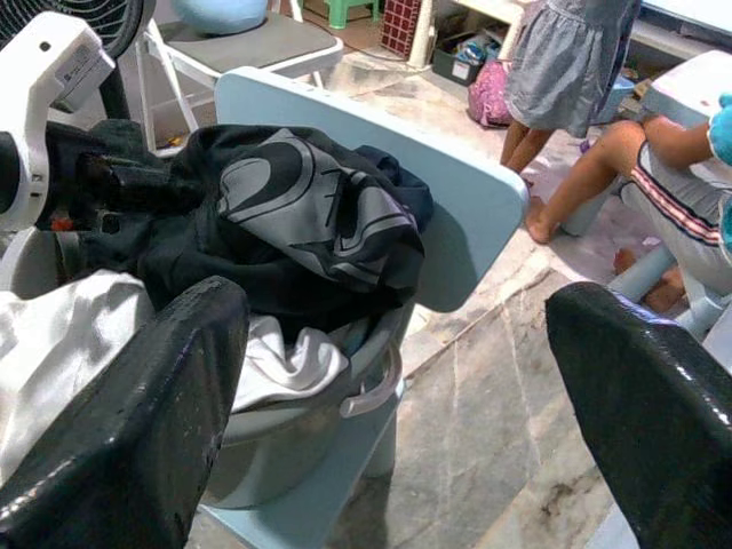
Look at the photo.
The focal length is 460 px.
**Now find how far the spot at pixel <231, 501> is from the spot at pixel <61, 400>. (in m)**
Approximately 0.326 m

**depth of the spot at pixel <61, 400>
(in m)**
Approximately 0.271 m

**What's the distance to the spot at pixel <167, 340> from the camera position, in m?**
Approximately 0.069 m

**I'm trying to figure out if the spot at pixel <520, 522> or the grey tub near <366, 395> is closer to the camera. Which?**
The grey tub near <366, 395>

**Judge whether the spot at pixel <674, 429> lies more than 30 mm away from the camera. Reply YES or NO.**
YES

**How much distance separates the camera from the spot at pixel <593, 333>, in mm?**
Approximately 83 mm

